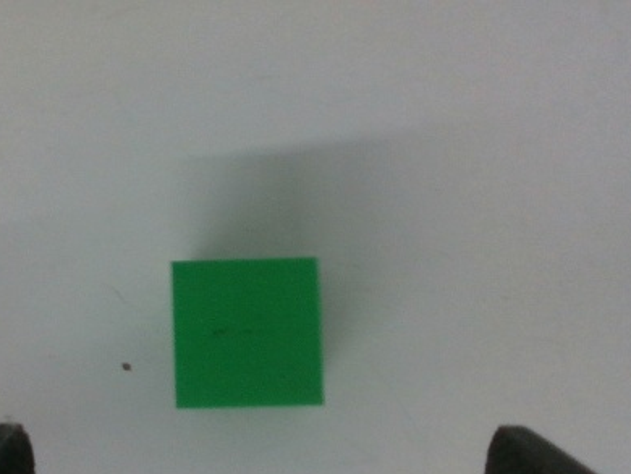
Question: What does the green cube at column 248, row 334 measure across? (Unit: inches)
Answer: The green cube at column 248, row 334 has a width of 1.9 in.

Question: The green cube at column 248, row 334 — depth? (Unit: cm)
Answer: The green cube at column 248, row 334 is at a depth of 24.5 cm.

